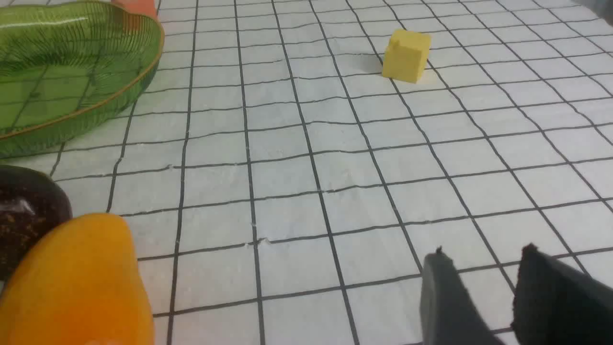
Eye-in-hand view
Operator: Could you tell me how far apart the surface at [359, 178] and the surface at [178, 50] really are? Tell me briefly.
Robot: 266 millimeters
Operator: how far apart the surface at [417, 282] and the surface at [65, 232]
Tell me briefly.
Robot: Estimated: 203 millimeters.
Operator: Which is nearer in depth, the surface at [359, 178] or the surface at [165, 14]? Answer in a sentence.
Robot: The surface at [359, 178] is closer.
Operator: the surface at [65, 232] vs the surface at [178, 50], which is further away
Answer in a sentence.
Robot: The surface at [178, 50] lies farther out.
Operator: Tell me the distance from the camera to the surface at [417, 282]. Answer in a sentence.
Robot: The depth is 272 millimeters.
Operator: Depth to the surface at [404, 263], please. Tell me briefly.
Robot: 281 millimeters.
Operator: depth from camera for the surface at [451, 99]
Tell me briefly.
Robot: Maybe 419 millimeters.
